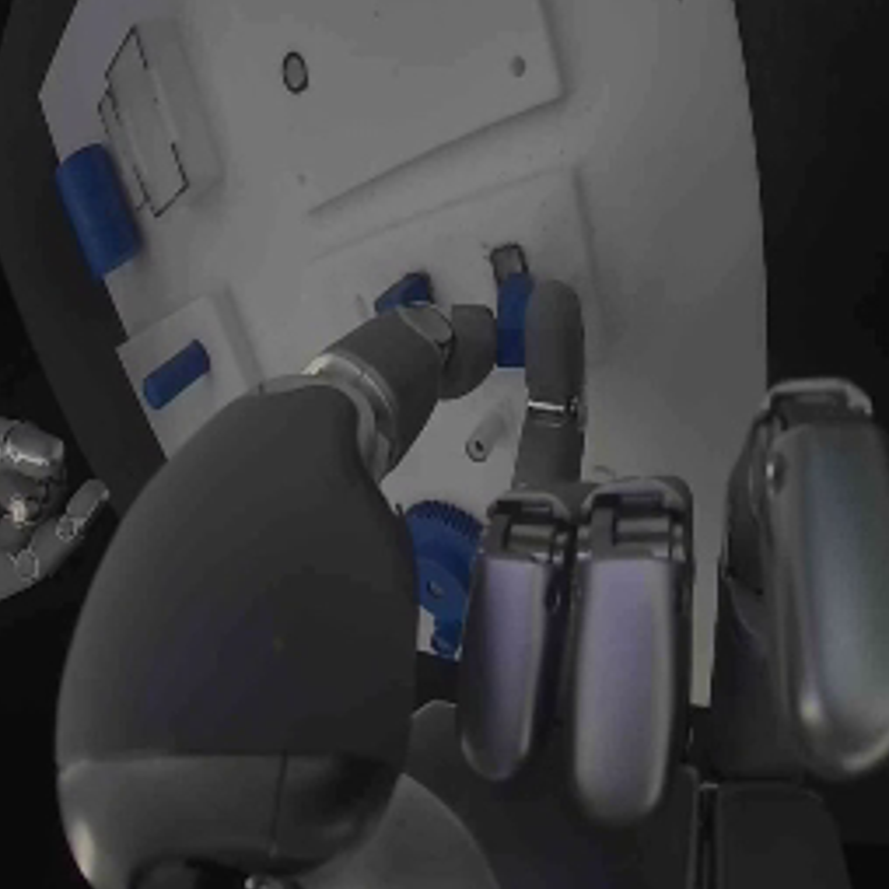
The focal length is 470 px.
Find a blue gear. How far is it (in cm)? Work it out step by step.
Pixel: (442, 537)
Edges: (444, 505), (444, 656)
Apparent span = 656 - 505 = 151 px
Actual span: about 7.7 cm
Distance from the camera = focal length * actual span / apparent span = 470 * 7.7 / 151 = 24.0 cm
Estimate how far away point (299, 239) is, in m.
0.193
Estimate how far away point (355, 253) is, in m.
0.173
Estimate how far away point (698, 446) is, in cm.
15.4
